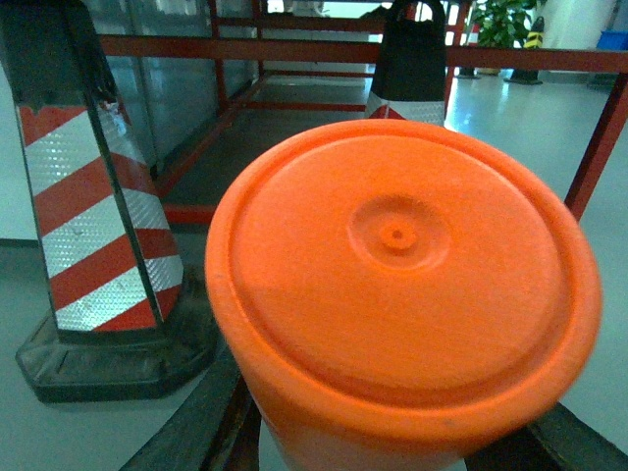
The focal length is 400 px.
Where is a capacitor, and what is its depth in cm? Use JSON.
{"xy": [397, 285], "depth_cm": 6.2}
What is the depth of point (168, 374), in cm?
70.9
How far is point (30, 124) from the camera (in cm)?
57.0
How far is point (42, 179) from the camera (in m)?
0.60
